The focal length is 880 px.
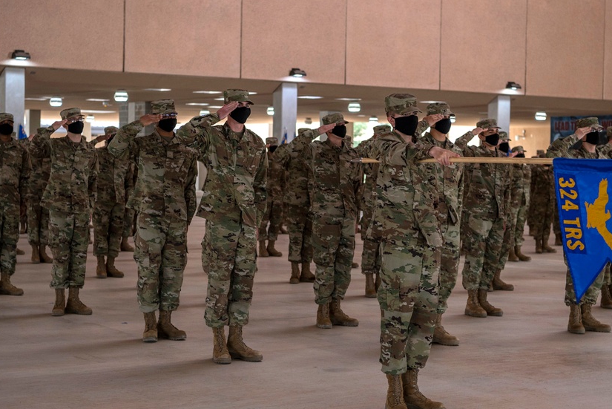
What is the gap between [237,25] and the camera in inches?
686

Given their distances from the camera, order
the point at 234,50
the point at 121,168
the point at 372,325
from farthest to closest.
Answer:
the point at 234,50 → the point at 121,168 → the point at 372,325

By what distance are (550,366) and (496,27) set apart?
50.3 ft

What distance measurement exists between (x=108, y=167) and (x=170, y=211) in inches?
216

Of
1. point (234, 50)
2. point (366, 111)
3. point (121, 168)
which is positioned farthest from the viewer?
point (366, 111)

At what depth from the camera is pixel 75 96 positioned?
2434cm

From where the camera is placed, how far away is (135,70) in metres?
16.5

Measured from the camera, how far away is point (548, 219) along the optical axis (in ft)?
52.4

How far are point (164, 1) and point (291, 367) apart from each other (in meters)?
11.6

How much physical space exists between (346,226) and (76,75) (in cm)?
1044

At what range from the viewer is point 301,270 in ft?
40.2

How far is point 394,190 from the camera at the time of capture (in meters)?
5.37

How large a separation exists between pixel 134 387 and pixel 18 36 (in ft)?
35.9

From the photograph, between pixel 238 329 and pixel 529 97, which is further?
pixel 529 97

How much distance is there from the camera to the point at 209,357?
6879 mm

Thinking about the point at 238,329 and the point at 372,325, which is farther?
the point at 372,325

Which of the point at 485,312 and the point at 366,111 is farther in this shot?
the point at 366,111

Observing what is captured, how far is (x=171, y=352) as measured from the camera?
702cm

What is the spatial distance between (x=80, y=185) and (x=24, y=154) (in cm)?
176

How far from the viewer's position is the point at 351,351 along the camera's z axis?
7204 millimetres

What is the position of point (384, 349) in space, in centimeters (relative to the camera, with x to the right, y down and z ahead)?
(48, 88, 533)

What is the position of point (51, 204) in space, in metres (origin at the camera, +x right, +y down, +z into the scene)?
(-2.48, 0.00, 8.55)

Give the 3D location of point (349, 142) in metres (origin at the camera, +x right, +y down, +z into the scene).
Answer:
(0.42, -0.61, 8.61)
